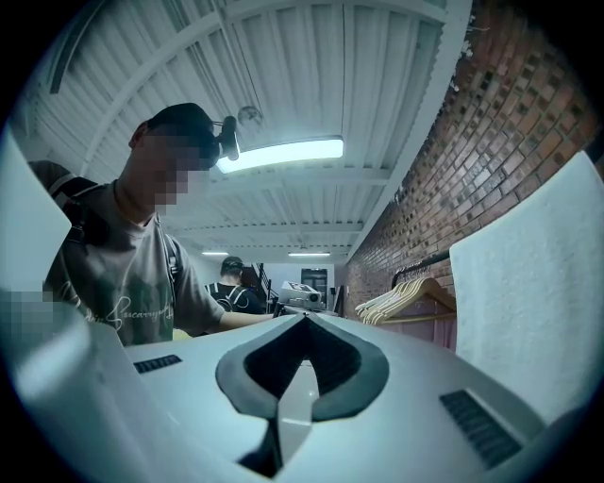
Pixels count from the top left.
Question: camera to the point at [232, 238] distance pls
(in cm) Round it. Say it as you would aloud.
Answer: Three hundred eighty-seven centimetres.

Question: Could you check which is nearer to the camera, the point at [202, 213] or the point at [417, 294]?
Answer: The point at [417, 294].

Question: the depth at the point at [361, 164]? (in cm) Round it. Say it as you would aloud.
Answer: One hundred fifty-seven centimetres.

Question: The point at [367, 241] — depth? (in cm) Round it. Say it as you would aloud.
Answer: Two hundred forty-five centimetres.

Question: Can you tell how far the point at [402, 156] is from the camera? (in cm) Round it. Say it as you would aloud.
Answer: One hundred ten centimetres.

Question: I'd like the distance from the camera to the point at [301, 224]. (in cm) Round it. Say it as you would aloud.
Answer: Three hundred thirteen centimetres.

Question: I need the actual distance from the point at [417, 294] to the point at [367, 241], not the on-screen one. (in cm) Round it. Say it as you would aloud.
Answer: Two hundred fourteen centimetres.

